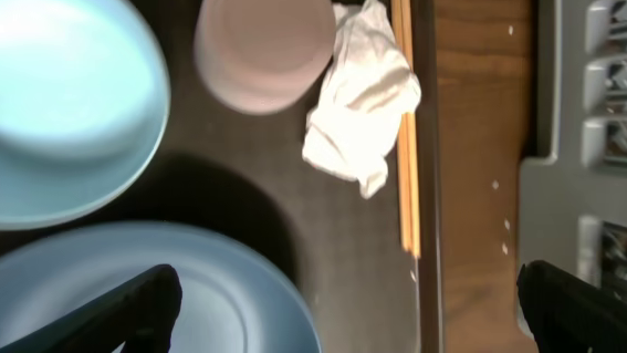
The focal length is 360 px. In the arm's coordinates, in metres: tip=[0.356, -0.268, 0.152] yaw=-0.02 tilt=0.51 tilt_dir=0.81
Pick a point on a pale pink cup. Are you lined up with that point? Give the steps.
Pale pink cup: pixel (265, 28)
Spot straight below the gripper: (267, 184)
Gap right in the image ≈ -0.011 m
Gap up in the image ≈ 0.082 m
Image right, in the arm's axes = (cos(yaw), sin(yaw)) = (cos(-0.02), sin(-0.02)) = (1.000, -0.020)
Image up, in the arm's axes = (-sin(yaw), cos(yaw)) = (0.020, 1.000)
Move = gap right × image right + gap up × image up = -0.011 × (1.000, -0.020) + 0.082 × (0.020, 1.000) = (-0.009, 0.082) m
Goal = tip + move = (0.356, -0.268) + (-0.009, 0.082) = (0.347, -0.186) m
Distance to move = √((-0.009)² + 0.082²) = 0.082 m
Lined up (within 0.02 m)? 0.082 ≥ 0.02, so no
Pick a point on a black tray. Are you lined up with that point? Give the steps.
Black tray: pixel (229, 182)
Spot straight below the gripper: (267, 184)
Gap right in the image ≈ -0.024 m
Gap up in the image ≈ 0.004 m
Image right, in the arm's axes = (cos(yaw), sin(yaw)) = (cos(-0.02), sin(-0.02)) = (1.000, -0.020)
Image up, in the arm's axes = (-sin(yaw), cos(yaw)) = (0.020, 1.000)
Move = gap right × image right + gap up × image up = -0.024 × (1.000, -0.020) + 0.004 × (0.020, 1.000) = (-0.024, 0.004) m
Goal = tip + move = (0.356, -0.268) + (-0.024, 0.004) = (0.332, -0.264) m
Distance to move = √((-0.024)² + 0.004²) = 0.024 m
Lined up (within 0.02 m)? 0.024 ≥ 0.02, so no
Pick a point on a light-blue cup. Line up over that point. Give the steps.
Light-blue cup: pixel (81, 76)
Spot straight below the gripper: (267, 184)
Gap right in the image ≈ -0.101 m
Gap up in the image ≈ 0.066 m
Image right, in the arm's axes = (cos(yaw), sin(yaw)) = (cos(-0.02), sin(-0.02)) = (1.000, -0.020)
Image up, in the arm's axes = (-sin(yaw), cos(yaw)) = (0.020, 1.000)
Move = gap right × image right + gap up × image up = -0.101 × (1.000, -0.020) + 0.066 × (0.020, 1.000) = (-0.100, 0.068) m
Goal = tip + move = (0.356, -0.268) + (-0.100, 0.068) = (0.256, -0.200) m
Distance to move = √((-0.100)² + 0.068²) = 0.121 m
Lined up before moving (within 0.02 m)? 0.121 ≥ 0.02, so no
